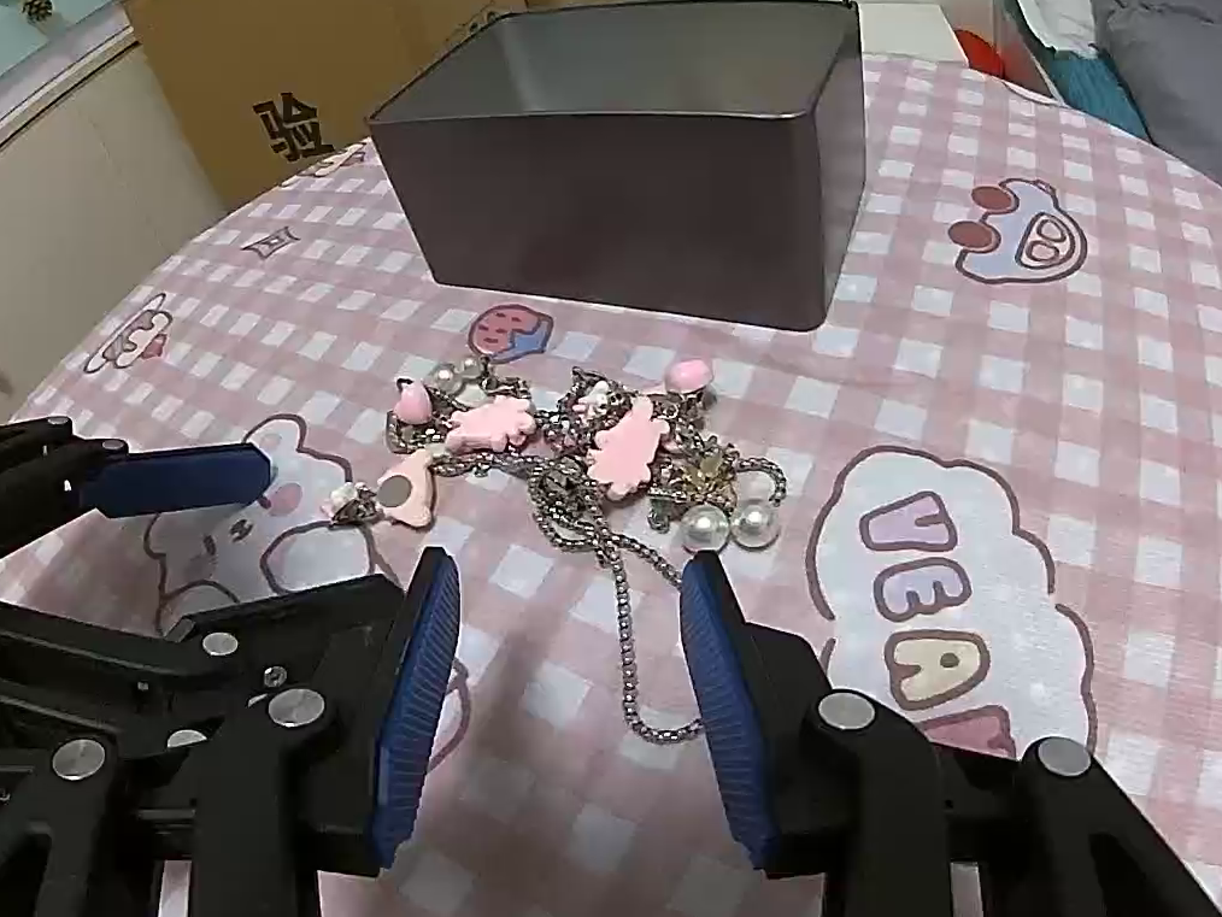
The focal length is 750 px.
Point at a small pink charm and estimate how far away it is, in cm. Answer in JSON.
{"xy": [624, 451], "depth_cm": 17.6}
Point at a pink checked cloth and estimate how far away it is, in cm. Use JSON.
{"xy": [1159, 401], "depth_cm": 15.3}
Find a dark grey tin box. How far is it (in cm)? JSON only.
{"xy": [664, 157], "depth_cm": 18.3}
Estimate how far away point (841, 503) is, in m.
0.163
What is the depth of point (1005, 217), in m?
0.218
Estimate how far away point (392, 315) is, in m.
0.258
